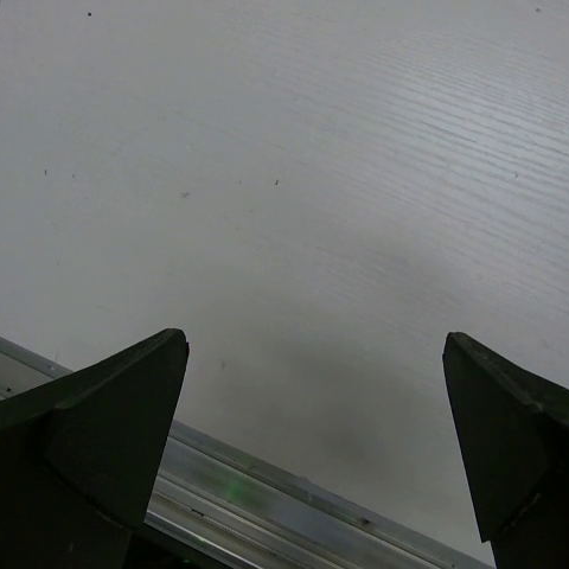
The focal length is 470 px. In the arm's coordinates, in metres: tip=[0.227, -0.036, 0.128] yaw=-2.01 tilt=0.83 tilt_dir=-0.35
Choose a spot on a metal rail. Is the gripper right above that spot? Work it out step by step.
Metal rail: at (268, 504)
Spot straight below the gripper: (341, 306)
Offset right in the image ~ -0.046 m
Offset up in the image ~ -0.125 m
Image right, in the arm's axes = (cos(yaw), sin(yaw)) = (cos(-2.01), sin(-2.01)) = (-0.425, -0.905)
Image up, in the arm's axes = (-sin(yaw), cos(yaw)) = (0.905, -0.425)
Move = offset right * image right + offset up * image up = -0.046 * (-0.425, -0.905) + (-0.125) * (0.905, -0.425) = (-0.094, 0.095) m
Goal = tip + move = (0.227, -0.036) + (-0.094, 0.095) = (0.133, 0.059) m
Distance to move = sqrt((-0.094)**2 + 0.095**2) = 0.134 m
Lined up (within 0.02 m)? 0.134 >= 0.02, so no
